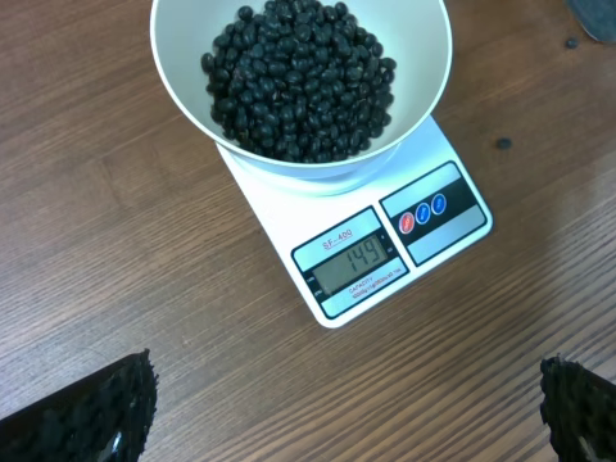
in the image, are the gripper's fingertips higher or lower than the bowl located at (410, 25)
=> lower
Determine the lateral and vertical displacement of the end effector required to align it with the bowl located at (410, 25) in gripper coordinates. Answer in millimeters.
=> 35mm right, 74mm up
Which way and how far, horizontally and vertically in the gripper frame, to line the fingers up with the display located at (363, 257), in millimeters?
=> 4mm right, 74mm down
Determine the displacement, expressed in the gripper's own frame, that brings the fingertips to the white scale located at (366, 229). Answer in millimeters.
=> 6mm right, 56mm down, 196mm forward
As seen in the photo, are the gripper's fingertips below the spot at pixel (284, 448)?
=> no
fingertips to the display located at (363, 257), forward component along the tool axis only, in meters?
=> about 0.186m
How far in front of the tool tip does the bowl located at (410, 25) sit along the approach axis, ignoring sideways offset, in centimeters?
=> about 23.6cm
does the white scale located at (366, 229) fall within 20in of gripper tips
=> yes
